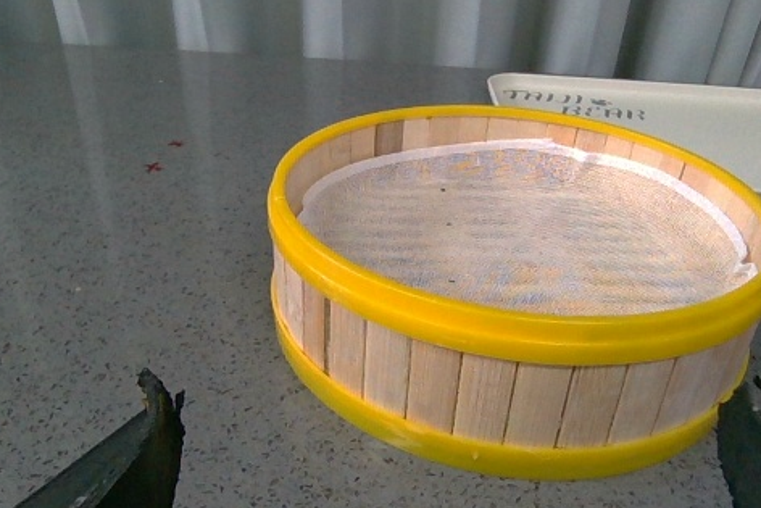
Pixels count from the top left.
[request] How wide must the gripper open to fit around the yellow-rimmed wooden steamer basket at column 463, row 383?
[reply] The estimated width of the yellow-rimmed wooden steamer basket at column 463, row 383 is 176 mm.
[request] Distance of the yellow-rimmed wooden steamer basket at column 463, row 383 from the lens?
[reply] The depth of the yellow-rimmed wooden steamer basket at column 463, row 383 is 211 mm.
